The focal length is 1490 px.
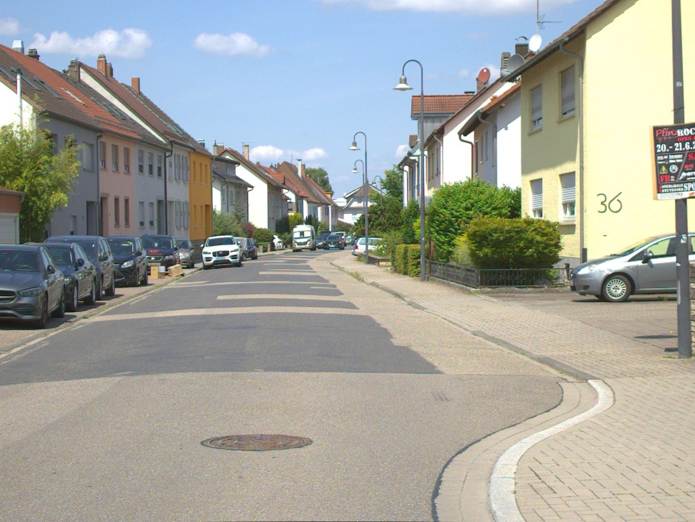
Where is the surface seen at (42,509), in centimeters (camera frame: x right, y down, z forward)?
(-174, 141, 849)

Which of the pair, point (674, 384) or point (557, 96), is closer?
point (674, 384)

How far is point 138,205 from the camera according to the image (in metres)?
76.7

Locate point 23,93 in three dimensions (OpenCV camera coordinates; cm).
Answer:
(-1274, -654, 5827)

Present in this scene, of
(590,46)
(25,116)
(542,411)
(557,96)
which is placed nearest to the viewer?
(542,411)

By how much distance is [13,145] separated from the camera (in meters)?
56.4

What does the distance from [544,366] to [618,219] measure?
20.5m

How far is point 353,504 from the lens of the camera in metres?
8.68

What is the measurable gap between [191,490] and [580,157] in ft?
106

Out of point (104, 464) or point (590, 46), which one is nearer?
point (104, 464)

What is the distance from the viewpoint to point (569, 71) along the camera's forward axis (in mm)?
41768

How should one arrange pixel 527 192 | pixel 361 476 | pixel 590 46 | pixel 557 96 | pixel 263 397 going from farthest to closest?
pixel 527 192
pixel 557 96
pixel 590 46
pixel 263 397
pixel 361 476

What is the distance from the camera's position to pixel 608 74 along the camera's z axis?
37.7m

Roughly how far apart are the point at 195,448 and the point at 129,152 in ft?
215

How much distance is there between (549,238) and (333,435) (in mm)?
26723

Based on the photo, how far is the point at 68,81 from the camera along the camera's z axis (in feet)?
246

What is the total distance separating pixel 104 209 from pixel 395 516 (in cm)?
6283

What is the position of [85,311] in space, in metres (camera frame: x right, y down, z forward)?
(-5.62, 1.07, 31.81)

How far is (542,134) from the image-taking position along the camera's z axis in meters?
46.5

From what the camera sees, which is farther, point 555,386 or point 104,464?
point 555,386

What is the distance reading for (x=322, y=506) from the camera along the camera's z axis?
337 inches

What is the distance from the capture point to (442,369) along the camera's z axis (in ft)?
55.0

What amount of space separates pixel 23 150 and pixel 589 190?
25.5m
